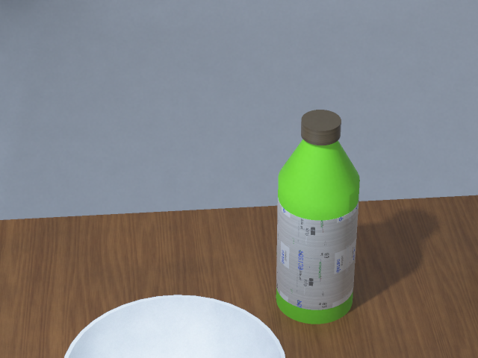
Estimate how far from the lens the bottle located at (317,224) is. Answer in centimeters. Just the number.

100.8

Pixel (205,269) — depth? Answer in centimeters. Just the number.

112.3

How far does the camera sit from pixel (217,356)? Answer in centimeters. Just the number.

101.4

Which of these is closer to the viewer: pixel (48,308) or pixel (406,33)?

pixel (48,308)

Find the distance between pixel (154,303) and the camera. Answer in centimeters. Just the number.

101.9

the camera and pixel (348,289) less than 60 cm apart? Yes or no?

no

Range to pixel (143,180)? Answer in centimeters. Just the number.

273.9

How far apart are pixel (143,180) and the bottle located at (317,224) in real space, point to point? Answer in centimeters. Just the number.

175.1

